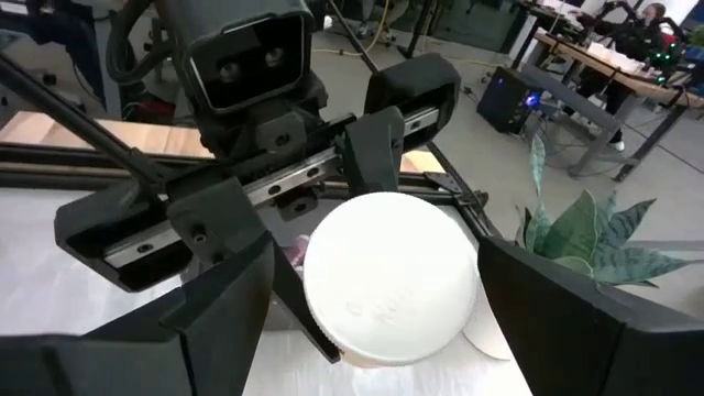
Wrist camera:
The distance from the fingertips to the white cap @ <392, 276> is 1.7 cm.
